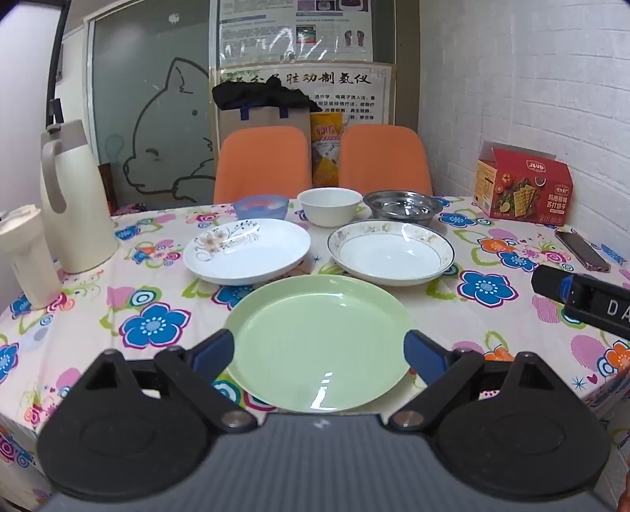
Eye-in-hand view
* **distance camera to the surface at x=285, y=43 (centimetres):** 115.4
* **the surface at x=131, y=70 range from camera (centimetres):** 111.0
* **distance from the surface at x=366, y=242 to the surface at x=161, y=48 (centimetres):** 160.5
* **the surface at x=366, y=242 depth (from camera) (centimetres):** 44.2
